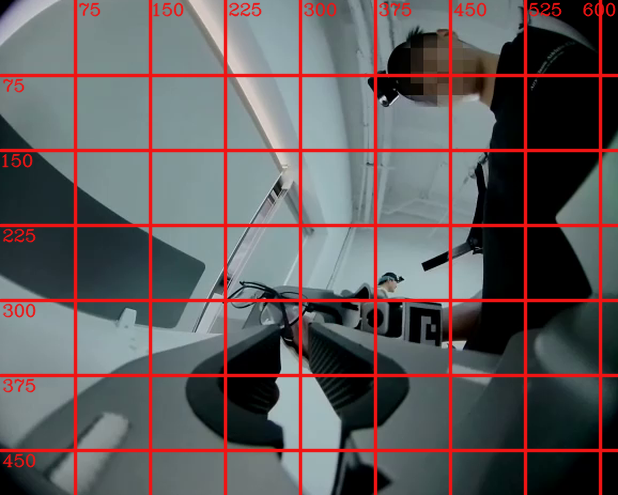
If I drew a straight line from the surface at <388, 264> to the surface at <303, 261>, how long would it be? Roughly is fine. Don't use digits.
five feet
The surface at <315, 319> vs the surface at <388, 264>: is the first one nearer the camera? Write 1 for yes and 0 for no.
1
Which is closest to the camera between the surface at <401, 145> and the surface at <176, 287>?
the surface at <176, 287>
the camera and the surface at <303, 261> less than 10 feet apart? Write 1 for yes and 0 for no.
1
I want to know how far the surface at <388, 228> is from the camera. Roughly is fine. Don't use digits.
nine feet
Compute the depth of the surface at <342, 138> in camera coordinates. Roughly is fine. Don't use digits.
five feet
